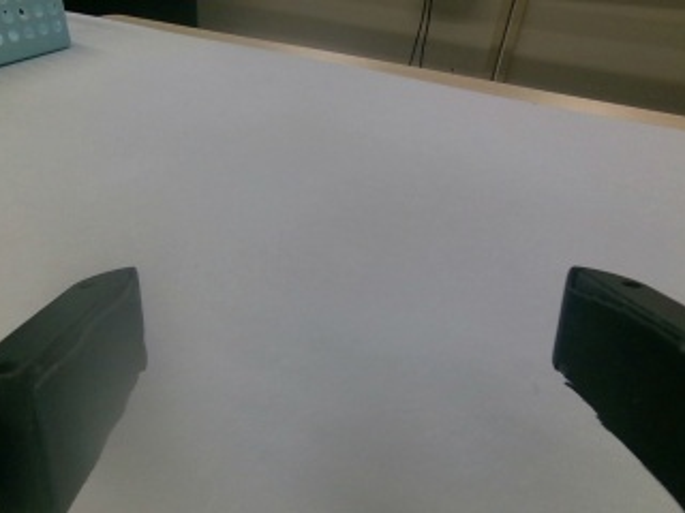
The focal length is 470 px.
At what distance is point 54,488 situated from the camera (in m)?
0.060

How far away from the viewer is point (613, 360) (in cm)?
8.0

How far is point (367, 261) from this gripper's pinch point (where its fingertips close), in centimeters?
10.6

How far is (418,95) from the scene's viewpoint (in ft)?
1.273

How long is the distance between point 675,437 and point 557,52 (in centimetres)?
149.2

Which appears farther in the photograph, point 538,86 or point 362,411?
point 538,86

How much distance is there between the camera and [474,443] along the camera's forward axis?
0.151m

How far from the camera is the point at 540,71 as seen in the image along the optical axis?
1370 mm

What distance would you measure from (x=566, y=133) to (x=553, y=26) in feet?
3.827

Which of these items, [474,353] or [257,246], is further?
[257,246]

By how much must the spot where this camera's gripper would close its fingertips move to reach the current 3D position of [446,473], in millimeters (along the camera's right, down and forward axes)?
(31, 59, 30)

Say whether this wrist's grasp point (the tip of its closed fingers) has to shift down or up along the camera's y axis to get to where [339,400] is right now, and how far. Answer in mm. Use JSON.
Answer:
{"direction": "down", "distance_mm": 43}

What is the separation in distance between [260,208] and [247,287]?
62mm

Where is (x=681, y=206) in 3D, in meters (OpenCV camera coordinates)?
(0.188, -0.028, 0.273)

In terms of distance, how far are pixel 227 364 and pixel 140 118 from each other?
0.766 feet

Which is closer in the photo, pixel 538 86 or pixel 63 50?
pixel 63 50

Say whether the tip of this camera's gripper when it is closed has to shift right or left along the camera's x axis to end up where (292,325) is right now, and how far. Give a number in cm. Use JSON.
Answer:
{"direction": "left", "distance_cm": 2.0}

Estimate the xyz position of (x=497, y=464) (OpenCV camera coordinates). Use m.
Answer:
(0.047, 0.064, 0.147)

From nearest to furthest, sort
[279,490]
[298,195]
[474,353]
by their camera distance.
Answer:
[279,490], [474,353], [298,195]

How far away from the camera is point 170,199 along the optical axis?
24.7 cm

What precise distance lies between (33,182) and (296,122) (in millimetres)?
172

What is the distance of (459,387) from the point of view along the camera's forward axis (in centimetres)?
16.7

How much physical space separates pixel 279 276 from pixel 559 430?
120mm

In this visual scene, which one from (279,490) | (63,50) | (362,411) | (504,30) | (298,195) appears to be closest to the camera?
(279,490)

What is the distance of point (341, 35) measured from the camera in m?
1.460

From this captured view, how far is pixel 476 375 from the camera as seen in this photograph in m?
0.172

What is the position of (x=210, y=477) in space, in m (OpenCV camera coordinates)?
(-0.039, 0.066, 0.135)
